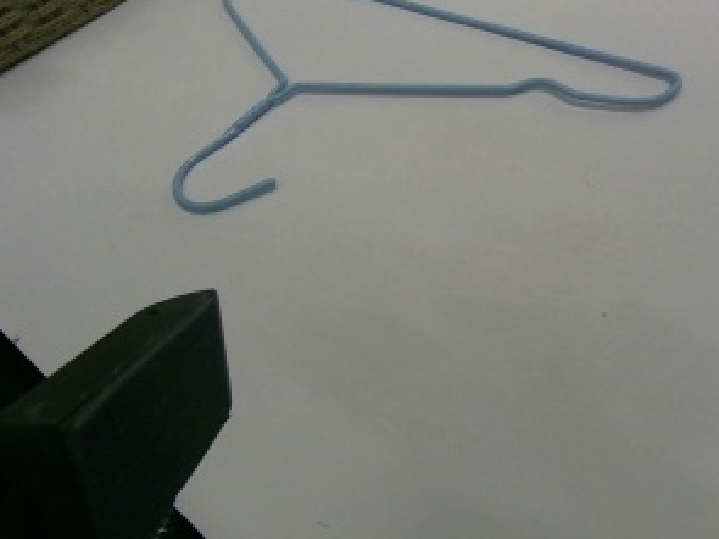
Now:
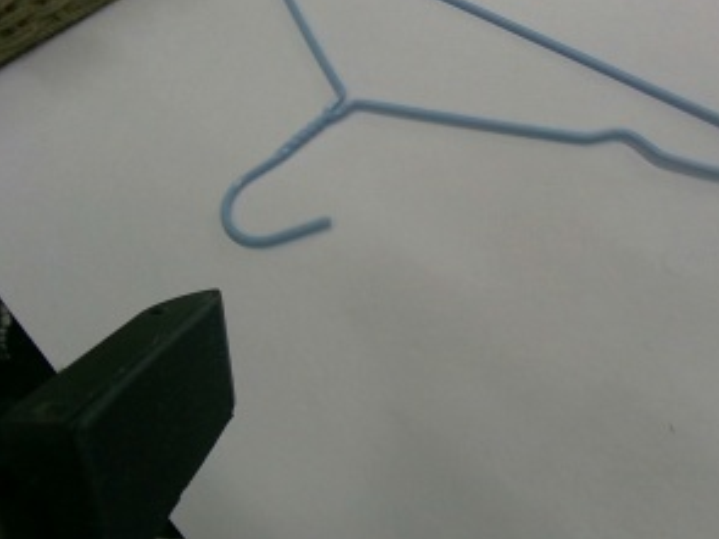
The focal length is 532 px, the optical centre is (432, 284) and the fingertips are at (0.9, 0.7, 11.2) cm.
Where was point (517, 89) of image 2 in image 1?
[441, 59]
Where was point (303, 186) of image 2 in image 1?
[250, 158]
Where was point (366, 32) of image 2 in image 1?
[304, 32]
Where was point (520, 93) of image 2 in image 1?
[444, 63]
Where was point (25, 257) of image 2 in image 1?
out of view
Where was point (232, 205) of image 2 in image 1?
[184, 181]
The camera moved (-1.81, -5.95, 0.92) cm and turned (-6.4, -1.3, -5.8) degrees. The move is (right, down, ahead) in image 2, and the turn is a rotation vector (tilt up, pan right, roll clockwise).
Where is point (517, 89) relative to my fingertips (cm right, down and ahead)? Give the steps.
In image 1: (441, 59)
Lens distortion: small
With the camera's turn undone = (441, 59) rotated by (6.4, 1.3, 5.8) degrees = (481, -12)
Shift in y = -12 - 89 = -101 px
Pixels from centre = -12 - 284 = -296 px
Depth = (focal length * move down - pixels from centre * move ahead) / shift = (532 * (-5.95) - (-296) * 0.92) / (-101) = (-3165.4 - (-272.32)) / (-101) = -2893.08 / (-101) = 28.6 cm
Right of the camera = (x - centre x) * depth / focal length = (517 - 432) * 28.6 / 532 = 4.6 cm
Down from the camera = (y - centre y) * depth / focal length = (89 - 284) * 28.6 / 532 = -10.5 cm
Offset = (right, down, depth) - fingertips = (4.6, -10.5, 28.6) - (0.9, 0.7, 11.2) = (3.7, -11.2, 17.4) cm
If I closed now, would that point be between the fingertips? no
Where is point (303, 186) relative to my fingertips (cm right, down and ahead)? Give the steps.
In image 1: (250, 158)
Lens distortion: small
With the camera's turn undone = (250, 158) rotated by (6.4, 1.3, 5.8) degrees = (274, 77)
Shift in y = 77 - 186 = -109 px
Pixels from centre = 77 - 284 = -207 px
Depth = (focal length * move down - pixels from centre * move ahead) / shift = (532 * (-5.95) - (-207) * 0.92) / (-109) = (-3165.4 - (-190.44)) / (-109) = -2974.96 / (-109) = 27.3 cm
Right of the camera = (x - centre x) * depth / focal length = (303 - 432) * 27.3 / 532 = -6.6 cm
Down from the camera = (y - centre y) * depth / focal length = (186 - 284) * 27.3 / 532 = -5.0 cm
Offset = (right, down, depth) - fingertips = (-6.6, -5.0, 27.3) - (0.9, 0.7, 11.2) = (-7.5, -5.7, 16.1) cm
If I closed now, would that point be between the fingertips? no
